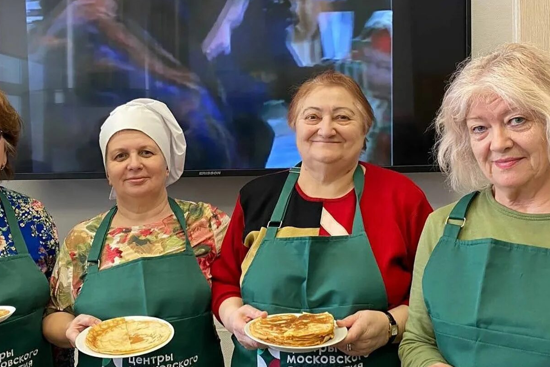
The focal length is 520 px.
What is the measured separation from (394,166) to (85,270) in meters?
1.45

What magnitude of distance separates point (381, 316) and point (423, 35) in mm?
1496

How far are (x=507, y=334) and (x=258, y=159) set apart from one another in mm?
1467

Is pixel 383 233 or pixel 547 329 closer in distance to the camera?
pixel 547 329

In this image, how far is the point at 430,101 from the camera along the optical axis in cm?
246

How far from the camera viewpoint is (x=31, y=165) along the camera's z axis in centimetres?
241

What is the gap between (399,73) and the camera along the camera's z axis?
2441 millimetres

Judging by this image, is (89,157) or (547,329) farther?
(89,157)

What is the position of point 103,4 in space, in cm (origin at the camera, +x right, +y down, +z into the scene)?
(-79, -82, 239)

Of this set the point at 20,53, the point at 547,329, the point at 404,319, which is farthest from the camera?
the point at 20,53

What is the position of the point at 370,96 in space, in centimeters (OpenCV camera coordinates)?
(44, -40, 245)

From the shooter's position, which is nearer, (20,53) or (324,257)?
(324,257)

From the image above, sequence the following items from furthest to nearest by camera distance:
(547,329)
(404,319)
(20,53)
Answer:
1. (20,53)
2. (404,319)
3. (547,329)

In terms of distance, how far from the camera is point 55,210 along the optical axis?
259cm

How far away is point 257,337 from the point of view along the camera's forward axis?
1279mm

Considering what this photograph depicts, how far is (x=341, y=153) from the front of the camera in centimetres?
158

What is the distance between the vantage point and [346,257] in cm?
151

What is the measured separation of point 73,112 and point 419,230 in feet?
5.46

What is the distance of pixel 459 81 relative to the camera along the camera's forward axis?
132cm

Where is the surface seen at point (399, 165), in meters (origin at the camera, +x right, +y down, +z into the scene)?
(0.57, -0.08, 2.45)

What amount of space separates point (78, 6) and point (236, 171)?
41.2 inches

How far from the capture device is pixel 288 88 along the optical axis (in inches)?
95.8

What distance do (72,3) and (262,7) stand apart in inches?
34.4
